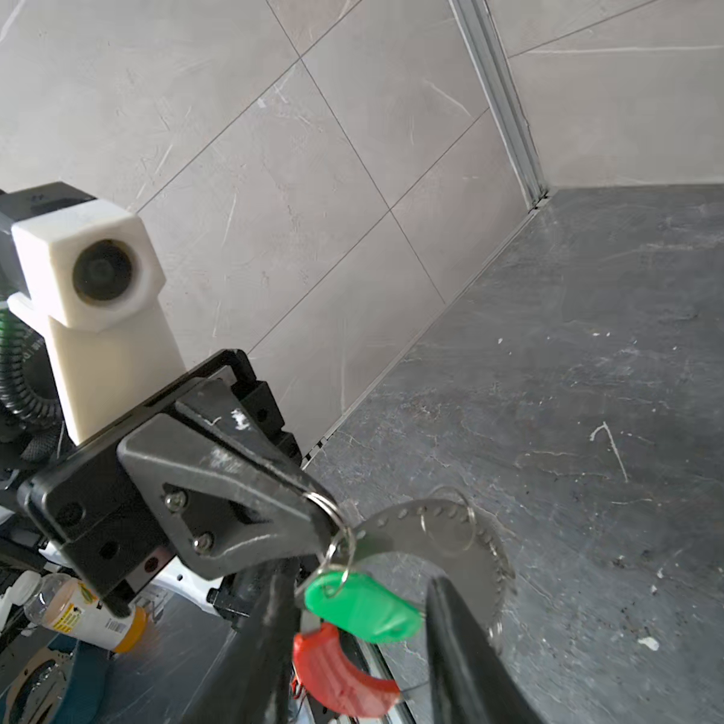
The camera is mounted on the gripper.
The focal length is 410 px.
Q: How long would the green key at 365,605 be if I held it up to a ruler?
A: around 35 millimetres
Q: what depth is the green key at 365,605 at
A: About 123 millimetres from the camera.
